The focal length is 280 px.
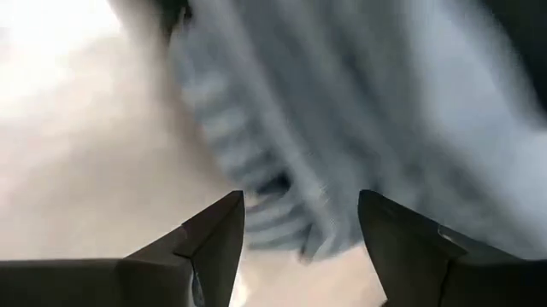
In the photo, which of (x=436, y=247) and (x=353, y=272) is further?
(x=353, y=272)

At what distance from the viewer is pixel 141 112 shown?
0.483ft

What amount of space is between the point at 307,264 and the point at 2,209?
0.20 meters

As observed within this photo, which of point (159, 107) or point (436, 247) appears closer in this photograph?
point (436, 247)

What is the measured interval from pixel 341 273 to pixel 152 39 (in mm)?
247

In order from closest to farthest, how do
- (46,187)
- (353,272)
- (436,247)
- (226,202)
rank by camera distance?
(436,247)
(226,202)
(46,187)
(353,272)

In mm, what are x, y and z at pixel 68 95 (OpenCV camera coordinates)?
(-98, -29, 129)

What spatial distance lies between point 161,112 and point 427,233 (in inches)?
5.46

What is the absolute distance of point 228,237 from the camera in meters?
0.08

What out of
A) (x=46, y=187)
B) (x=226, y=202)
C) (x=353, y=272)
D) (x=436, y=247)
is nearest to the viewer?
(x=436, y=247)

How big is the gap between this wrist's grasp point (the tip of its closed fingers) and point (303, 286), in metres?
0.16

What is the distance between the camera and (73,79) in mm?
129

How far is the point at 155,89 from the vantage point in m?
0.15

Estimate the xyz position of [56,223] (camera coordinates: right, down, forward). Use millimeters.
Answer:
(-110, 34, 137)

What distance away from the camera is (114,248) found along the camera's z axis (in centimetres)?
15.4

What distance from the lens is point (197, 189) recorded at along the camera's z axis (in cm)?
17.2

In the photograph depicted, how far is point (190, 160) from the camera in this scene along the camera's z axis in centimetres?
16.6

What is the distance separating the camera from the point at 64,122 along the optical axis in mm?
131

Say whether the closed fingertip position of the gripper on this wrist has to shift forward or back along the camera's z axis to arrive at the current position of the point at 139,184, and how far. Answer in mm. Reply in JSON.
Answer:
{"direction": "forward", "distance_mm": 45}

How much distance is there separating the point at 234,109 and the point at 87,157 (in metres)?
0.08

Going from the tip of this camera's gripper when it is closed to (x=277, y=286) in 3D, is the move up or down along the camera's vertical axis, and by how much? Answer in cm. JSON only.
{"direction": "down", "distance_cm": 8.7}

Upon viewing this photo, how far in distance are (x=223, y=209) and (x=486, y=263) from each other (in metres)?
0.07

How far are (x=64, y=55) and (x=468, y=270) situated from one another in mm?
167

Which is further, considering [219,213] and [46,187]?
[46,187]

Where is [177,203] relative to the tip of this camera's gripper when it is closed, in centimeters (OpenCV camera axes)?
(-7.0, 1.0, 5.8)

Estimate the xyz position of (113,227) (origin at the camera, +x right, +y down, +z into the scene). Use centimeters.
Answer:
(-9.0, 3.9, 15.1)

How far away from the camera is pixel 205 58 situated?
0.446 feet
